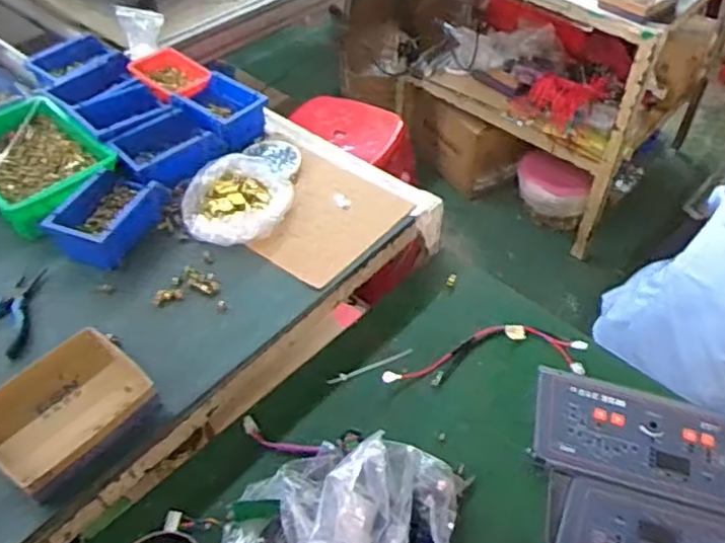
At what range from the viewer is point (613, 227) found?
2320mm

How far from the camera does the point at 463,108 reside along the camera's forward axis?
2.16 meters

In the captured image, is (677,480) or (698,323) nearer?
(677,480)

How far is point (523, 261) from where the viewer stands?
2361 mm

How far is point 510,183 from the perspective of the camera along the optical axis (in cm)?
230.7

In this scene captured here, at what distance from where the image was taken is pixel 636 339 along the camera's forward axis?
149.3 centimetres

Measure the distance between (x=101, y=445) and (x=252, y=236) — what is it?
36.6cm

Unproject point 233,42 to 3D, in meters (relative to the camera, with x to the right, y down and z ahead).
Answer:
(-0.337, -0.604, 1.777)

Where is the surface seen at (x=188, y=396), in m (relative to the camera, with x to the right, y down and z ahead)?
(-0.217, 0.157, 0.857)

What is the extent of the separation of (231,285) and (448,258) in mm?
353

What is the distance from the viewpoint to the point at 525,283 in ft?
7.77

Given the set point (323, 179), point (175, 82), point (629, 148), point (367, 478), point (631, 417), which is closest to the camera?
point (367, 478)

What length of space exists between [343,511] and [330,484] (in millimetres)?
32

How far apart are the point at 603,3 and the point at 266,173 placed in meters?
1.04

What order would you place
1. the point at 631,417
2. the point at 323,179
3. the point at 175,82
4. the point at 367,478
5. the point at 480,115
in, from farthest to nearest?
1. the point at 480,115
2. the point at 175,82
3. the point at 323,179
4. the point at 631,417
5. the point at 367,478

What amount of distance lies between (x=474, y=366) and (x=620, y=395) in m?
0.20

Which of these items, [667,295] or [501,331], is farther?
[667,295]

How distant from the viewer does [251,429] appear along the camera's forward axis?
0.88 meters

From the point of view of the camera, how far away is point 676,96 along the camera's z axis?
2119 millimetres

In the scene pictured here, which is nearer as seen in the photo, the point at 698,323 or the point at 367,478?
the point at 367,478

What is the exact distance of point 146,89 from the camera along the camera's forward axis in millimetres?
1255

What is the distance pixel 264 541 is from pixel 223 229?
17.85 inches

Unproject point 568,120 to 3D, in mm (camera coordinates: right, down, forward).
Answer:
(615, -452, 1965)
